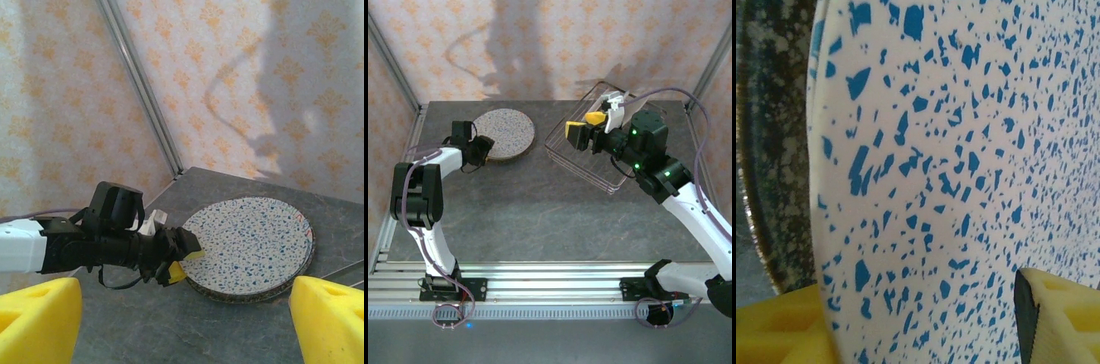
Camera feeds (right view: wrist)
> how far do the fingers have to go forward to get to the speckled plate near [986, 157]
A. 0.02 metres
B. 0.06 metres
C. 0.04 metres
C.
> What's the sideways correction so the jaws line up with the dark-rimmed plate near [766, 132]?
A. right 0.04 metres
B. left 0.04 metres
B.
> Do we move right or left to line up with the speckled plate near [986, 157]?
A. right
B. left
A.
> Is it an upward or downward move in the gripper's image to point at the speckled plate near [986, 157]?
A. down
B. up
B.
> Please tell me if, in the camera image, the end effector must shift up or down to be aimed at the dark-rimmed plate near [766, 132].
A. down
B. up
B.
